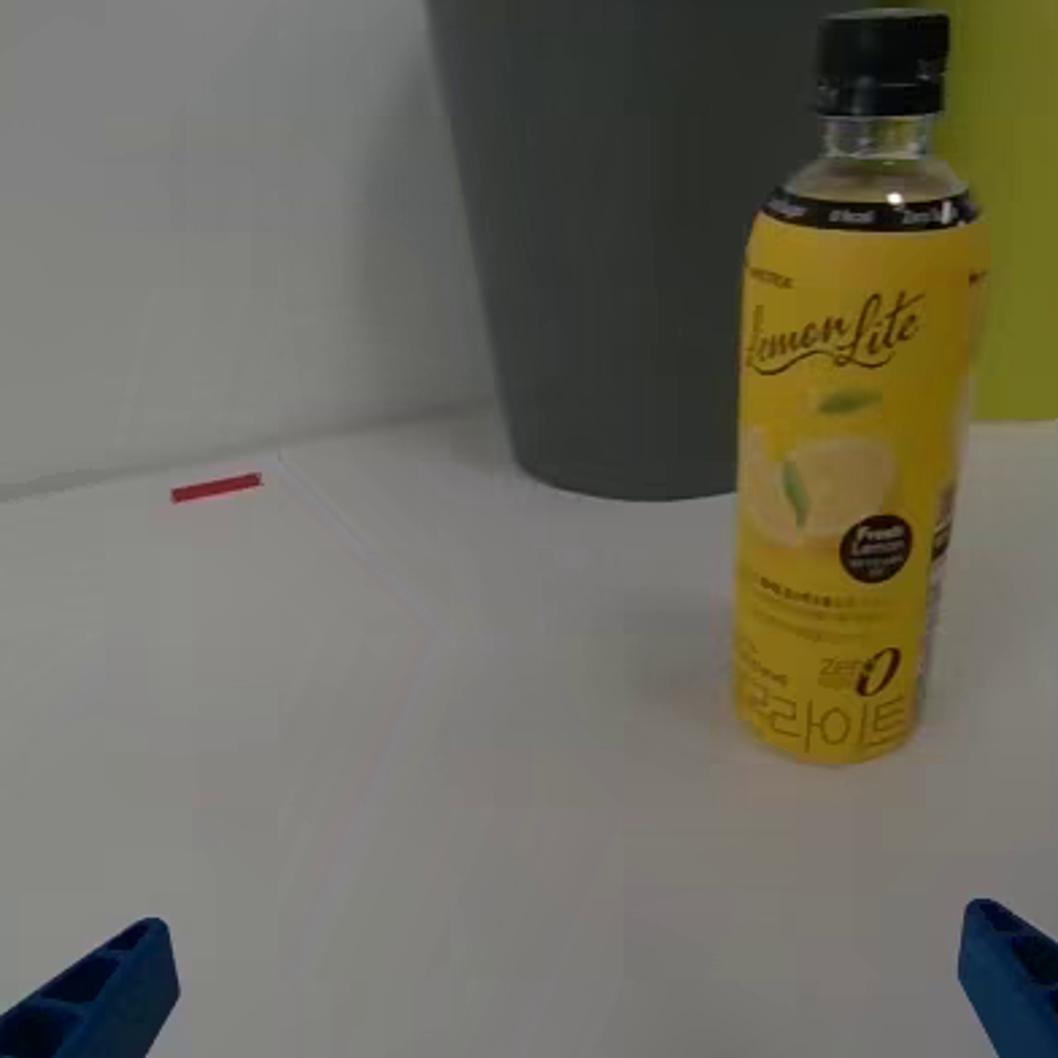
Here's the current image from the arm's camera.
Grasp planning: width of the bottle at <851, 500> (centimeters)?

The bottle at <851, 500>: about 6.0 centimeters.

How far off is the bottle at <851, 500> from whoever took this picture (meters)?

Roughly 0.288 meters from the viewpoint.

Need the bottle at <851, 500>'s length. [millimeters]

Roughly 206 millimeters.

